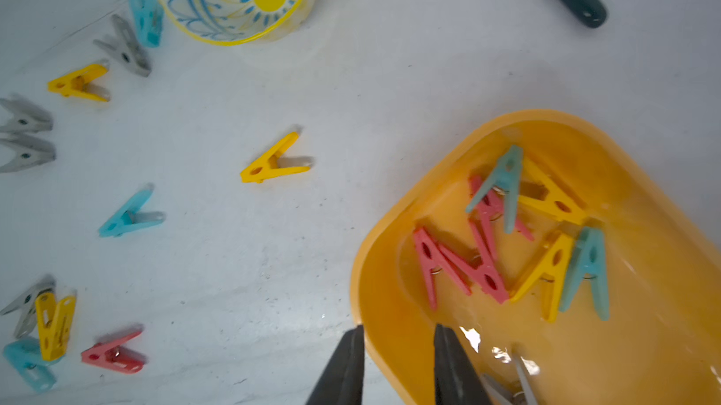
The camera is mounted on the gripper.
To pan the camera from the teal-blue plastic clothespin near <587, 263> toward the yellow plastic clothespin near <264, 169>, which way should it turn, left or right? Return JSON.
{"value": "left"}

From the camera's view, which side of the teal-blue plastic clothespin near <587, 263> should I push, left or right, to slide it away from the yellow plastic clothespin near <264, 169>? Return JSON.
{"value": "left"}

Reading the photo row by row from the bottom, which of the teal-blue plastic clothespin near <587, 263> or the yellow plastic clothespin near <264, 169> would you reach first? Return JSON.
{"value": "the teal-blue plastic clothespin"}

